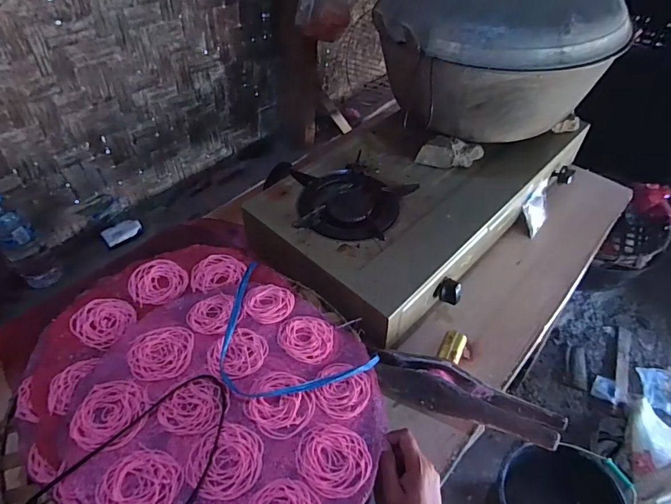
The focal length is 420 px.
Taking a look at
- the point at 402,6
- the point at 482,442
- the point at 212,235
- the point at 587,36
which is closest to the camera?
the point at 587,36

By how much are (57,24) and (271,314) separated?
61.1 centimetres

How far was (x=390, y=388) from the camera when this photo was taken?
24.05 inches

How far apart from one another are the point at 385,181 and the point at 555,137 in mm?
390

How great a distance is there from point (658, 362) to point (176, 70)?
204.6 cm

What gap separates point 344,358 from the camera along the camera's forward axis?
22.70 inches

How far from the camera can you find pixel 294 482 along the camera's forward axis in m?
0.458

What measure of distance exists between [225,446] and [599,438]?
4.776 feet

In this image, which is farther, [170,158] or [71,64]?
[170,158]

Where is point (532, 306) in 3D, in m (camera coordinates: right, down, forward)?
(0.346, 0.096, 0.734)

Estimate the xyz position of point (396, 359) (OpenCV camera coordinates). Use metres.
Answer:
(0.092, 0.162, 0.631)

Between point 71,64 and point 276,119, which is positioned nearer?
point 71,64

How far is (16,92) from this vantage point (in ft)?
2.348

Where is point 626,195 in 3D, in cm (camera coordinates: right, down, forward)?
(67.6, -13.2, 97.4)

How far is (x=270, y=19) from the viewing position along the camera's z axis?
3.346 ft

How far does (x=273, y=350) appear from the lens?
55.7 cm

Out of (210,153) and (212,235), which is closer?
(212,235)

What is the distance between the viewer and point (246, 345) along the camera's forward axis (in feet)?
1.817

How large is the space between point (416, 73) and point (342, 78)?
26.18 inches

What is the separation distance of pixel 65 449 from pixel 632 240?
1.913 meters

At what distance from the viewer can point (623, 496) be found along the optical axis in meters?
1.132

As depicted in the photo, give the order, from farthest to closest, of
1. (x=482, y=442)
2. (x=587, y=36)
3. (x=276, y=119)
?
(x=482, y=442)
(x=276, y=119)
(x=587, y=36)

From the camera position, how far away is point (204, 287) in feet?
2.052
